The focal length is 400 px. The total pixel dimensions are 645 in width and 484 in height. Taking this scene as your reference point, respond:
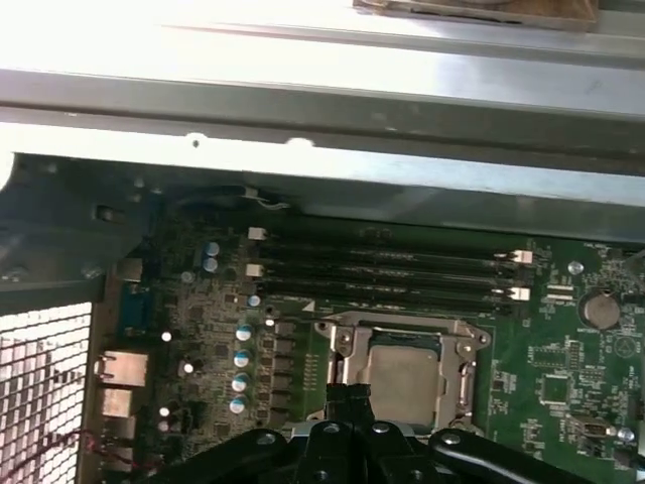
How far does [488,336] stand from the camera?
23.2cm

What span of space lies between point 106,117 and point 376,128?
62 millimetres

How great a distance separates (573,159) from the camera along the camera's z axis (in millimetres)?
87

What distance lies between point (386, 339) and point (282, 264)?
7.4 cm

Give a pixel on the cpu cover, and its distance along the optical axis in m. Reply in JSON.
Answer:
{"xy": [403, 381], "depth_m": 0.224}

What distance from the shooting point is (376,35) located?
0.868 feet

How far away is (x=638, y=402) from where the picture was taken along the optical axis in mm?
231

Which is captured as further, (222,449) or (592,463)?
(592,463)

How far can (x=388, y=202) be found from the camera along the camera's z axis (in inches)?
7.60

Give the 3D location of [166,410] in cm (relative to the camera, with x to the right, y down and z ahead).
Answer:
(-8.5, 9.1, 22.1)

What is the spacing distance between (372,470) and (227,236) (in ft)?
0.540

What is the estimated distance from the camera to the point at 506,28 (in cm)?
26.4

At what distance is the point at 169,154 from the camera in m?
0.089

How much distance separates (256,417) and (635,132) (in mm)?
219

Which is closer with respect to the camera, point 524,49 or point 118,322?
point 118,322

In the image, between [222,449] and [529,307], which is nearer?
[222,449]

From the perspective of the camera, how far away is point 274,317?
0.767ft

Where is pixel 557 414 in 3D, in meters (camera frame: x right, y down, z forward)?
(0.139, 0.099, 0.232)
